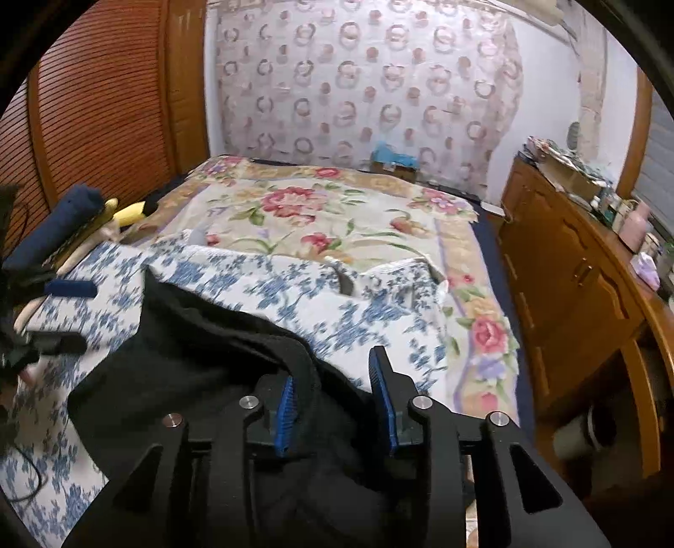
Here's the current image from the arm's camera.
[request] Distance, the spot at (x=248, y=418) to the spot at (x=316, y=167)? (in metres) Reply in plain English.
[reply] Approximately 1.29 meters.
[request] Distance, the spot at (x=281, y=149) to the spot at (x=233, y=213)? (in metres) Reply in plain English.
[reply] Approximately 1.20 meters.
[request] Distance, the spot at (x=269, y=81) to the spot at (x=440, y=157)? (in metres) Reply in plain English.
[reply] Approximately 1.33 meters.
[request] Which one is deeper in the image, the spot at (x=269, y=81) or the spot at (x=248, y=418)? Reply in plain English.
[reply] Farther: the spot at (x=269, y=81)
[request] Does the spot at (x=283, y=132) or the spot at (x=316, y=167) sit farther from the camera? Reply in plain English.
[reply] It would be the spot at (x=283, y=132).
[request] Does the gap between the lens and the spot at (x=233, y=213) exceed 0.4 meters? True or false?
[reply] true
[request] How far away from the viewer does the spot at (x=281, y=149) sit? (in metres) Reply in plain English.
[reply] The depth is 1.77 meters.
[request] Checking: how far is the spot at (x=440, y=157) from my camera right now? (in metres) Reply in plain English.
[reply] About 1.51 meters from the camera.
